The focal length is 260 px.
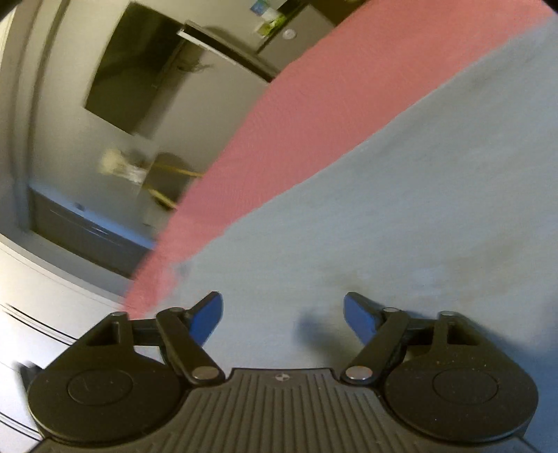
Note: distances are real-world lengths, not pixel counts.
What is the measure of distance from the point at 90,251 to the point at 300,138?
11.571 ft

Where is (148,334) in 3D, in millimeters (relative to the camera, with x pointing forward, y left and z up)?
(78, 49, -34)

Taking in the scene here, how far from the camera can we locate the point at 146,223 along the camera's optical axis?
2277 mm

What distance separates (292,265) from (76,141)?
262.3cm

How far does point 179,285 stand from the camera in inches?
15.02

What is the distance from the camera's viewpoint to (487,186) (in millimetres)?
90

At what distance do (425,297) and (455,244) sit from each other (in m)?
0.03

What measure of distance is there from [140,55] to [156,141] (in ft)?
2.47

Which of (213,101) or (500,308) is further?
(213,101)

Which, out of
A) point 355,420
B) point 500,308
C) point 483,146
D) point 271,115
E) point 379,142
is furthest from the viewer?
point 271,115

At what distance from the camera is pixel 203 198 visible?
51.6 cm

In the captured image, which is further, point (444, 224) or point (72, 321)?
point (72, 321)

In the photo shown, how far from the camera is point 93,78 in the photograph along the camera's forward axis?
49.93 inches

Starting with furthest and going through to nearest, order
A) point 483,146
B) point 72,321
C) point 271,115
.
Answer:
point 72,321 > point 271,115 > point 483,146

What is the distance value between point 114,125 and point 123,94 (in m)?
0.30

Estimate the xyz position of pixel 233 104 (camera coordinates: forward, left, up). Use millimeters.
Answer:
(1628, 380, 938)

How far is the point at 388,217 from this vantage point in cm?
13.5

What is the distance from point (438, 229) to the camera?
0.11 metres

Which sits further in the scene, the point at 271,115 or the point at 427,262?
the point at 271,115

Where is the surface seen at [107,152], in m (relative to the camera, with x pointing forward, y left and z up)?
(1.771, 1.564, 0.749)

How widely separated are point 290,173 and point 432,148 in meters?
0.17

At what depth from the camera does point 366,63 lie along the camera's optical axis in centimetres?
20.9

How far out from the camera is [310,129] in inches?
10.62
